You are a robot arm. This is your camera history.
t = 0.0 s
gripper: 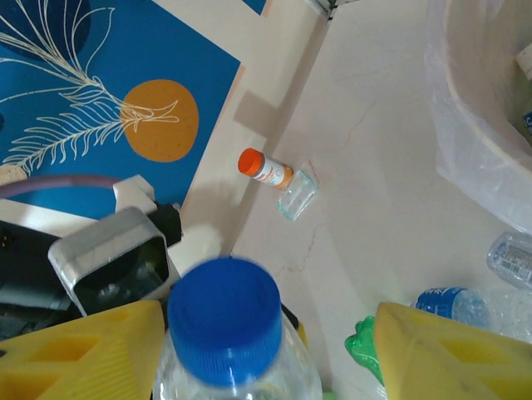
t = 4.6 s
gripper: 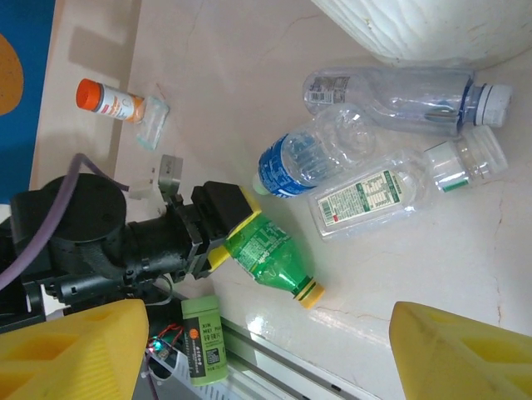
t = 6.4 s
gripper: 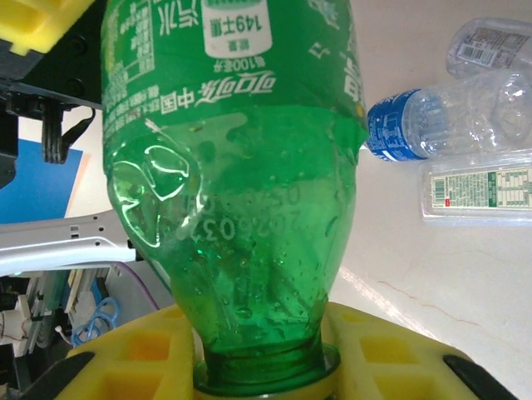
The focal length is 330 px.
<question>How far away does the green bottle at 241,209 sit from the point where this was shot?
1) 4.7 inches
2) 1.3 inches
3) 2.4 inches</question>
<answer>3</answer>
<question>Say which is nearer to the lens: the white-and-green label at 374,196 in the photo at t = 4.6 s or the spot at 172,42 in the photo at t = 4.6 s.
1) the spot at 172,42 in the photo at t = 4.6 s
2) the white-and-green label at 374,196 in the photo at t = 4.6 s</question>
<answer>2</answer>
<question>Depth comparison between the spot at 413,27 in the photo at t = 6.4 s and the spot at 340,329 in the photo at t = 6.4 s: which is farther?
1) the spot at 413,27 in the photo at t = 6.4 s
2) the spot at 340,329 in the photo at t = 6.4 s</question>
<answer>1</answer>
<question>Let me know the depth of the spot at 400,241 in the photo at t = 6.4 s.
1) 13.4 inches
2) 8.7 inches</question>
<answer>1</answer>
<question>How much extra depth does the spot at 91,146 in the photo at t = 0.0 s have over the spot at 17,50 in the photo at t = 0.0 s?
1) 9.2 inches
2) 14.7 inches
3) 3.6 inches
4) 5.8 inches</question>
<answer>3</answer>
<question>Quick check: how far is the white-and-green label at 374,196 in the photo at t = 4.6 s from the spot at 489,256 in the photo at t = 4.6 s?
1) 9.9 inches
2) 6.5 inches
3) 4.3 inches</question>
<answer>3</answer>
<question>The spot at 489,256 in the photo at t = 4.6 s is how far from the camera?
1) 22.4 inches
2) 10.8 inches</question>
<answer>2</answer>
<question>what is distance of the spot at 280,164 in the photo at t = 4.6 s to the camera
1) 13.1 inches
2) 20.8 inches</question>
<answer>1</answer>
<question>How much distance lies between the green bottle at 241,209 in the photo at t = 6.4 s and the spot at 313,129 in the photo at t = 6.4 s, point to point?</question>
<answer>0.8 inches</answer>
